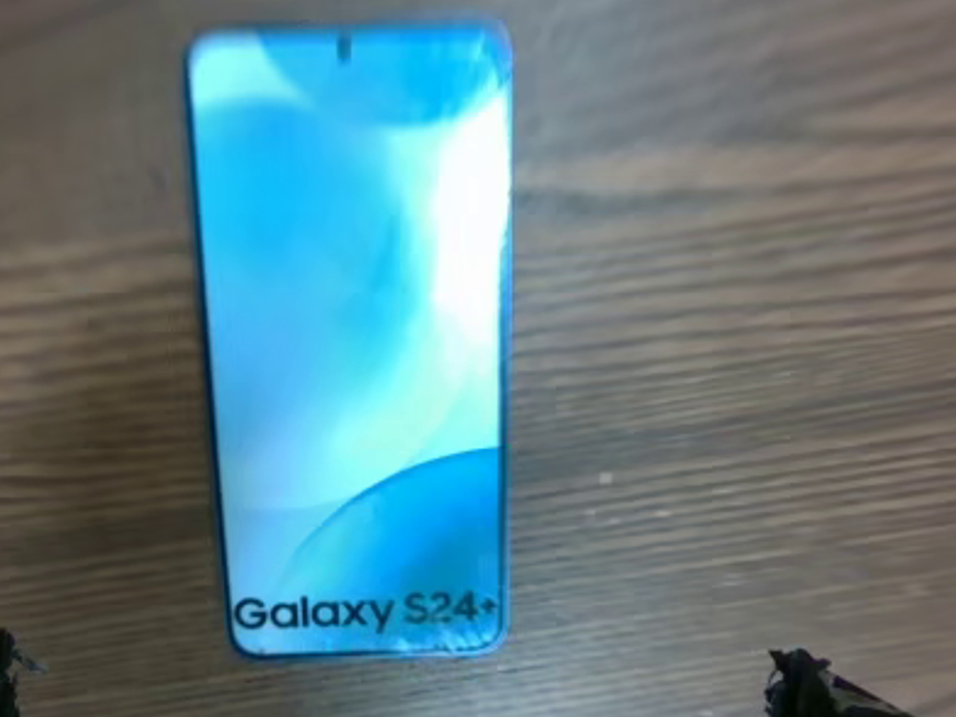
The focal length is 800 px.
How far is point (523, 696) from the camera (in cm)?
22.8
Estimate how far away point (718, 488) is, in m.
0.22
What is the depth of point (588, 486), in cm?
21.5
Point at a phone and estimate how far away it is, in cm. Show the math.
Location: (347, 115)
Endpoints: (206, 338), (506, 338)
Apparent size = 506 - 206 = 300 px
Real size ≈ 7.4 cm
Distance = focal length * real size / apparent size = 800 * 7.4 / 300 = 19.7 cm
